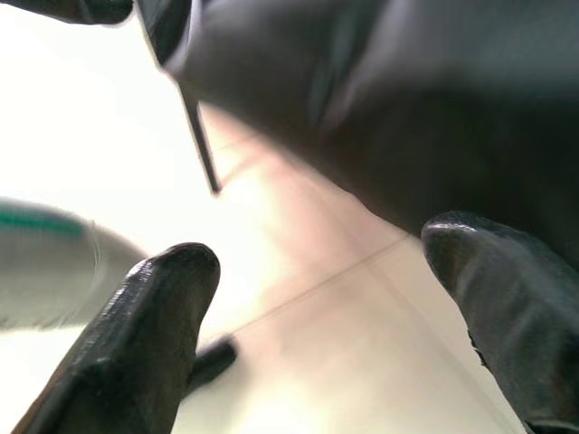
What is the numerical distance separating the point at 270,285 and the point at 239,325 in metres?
0.115

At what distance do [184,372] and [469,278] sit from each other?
0.222 ft

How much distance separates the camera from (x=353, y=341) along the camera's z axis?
0.786 metres

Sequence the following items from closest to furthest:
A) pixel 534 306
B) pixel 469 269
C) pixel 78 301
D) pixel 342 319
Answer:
1. pixel 534 306
2. pixel 469 269
3. pixel 78 301
4. pixel 342 319

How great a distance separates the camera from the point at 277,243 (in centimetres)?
87.1

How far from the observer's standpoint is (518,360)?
0.068 metres

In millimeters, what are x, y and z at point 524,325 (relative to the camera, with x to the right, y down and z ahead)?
(44, 21, 66)

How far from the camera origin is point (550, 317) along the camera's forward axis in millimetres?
61

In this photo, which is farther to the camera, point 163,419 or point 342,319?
point 342,319

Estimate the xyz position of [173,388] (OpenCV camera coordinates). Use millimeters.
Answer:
(-22, 34, 70)

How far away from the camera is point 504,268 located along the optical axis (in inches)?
2.84

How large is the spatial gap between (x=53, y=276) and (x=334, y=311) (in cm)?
63.8

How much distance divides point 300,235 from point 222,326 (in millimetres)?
287

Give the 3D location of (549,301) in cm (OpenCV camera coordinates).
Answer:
(4.6, 1.5, 6.2)

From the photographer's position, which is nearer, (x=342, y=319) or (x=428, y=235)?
(x=428, y=235)

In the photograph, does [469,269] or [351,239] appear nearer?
[469,269]

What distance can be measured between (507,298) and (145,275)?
74 mm

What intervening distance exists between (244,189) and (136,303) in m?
0.910

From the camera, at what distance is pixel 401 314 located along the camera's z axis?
2.728 ft

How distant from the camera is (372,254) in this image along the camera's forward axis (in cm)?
89.2

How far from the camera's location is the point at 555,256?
6.9 centimetres

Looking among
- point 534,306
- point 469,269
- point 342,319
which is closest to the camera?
point 534,306

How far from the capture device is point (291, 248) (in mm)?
871
